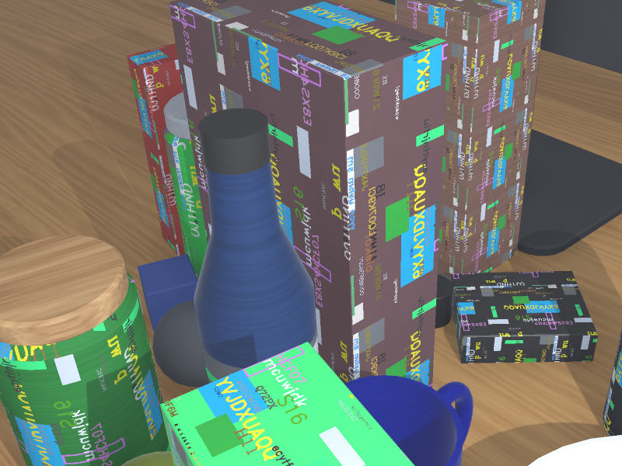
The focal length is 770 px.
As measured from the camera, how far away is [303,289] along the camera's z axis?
37.1cm

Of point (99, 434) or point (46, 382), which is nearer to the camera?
point (46, 382)

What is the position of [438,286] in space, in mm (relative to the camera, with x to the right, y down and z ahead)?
(91, 39, 556)

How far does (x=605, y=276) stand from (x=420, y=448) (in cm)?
26.5

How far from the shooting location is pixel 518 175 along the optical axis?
58.2cm

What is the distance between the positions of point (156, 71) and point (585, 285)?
0.361 metres

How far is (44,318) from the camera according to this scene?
1.195 ft

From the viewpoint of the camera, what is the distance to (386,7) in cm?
116.4

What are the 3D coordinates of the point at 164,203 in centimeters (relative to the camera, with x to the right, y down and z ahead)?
(-12.0, -2.4, 63.6)

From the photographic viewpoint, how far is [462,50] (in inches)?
19.41

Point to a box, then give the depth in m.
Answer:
(522, 318), 0.527 m

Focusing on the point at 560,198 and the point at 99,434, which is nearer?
the point at 99,434

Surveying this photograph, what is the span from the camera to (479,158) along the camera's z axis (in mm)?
536

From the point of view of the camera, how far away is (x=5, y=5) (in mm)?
1278

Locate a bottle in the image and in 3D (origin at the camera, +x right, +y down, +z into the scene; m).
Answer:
[247,253], at (-0.029, 0.009, 0.351)

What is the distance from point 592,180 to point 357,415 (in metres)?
0.509

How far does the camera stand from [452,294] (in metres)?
0.565

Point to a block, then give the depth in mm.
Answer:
(167,285), 558 mm

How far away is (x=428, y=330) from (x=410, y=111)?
0.505 ft

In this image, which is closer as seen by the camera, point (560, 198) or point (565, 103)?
point (560, 198)
